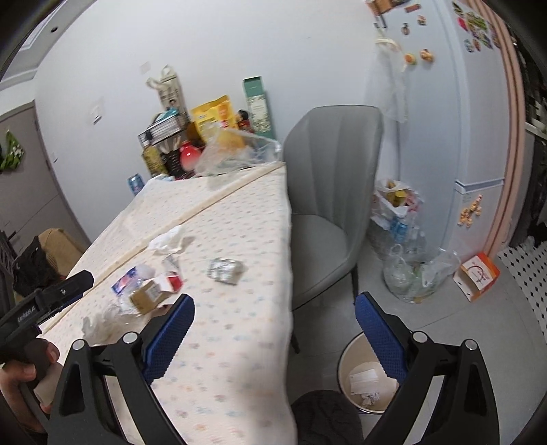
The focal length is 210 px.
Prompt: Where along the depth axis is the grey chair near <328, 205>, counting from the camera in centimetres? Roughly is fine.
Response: ~84cm.

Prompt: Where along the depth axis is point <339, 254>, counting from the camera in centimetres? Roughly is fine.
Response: ~69cm.

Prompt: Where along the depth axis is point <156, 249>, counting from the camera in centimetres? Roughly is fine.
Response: ~36cm.

